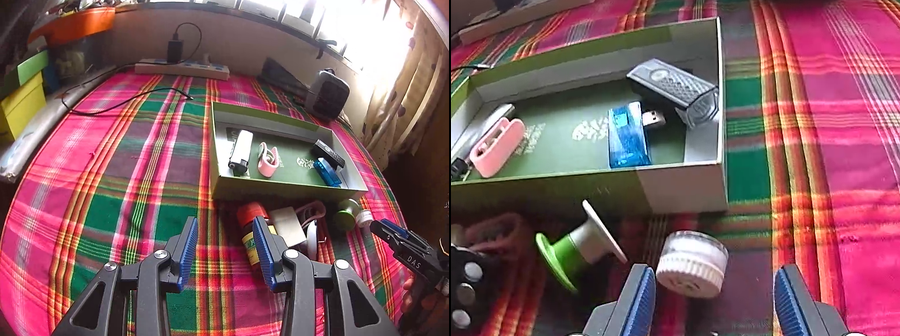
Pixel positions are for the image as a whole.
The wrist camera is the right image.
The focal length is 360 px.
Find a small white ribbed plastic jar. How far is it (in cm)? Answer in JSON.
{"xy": [691, 260], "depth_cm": 13.6}
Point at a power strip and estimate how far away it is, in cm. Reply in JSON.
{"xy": [533, 1], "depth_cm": 44.1}
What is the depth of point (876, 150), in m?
0.19
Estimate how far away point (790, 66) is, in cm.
25.2
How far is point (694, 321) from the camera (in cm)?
14.4
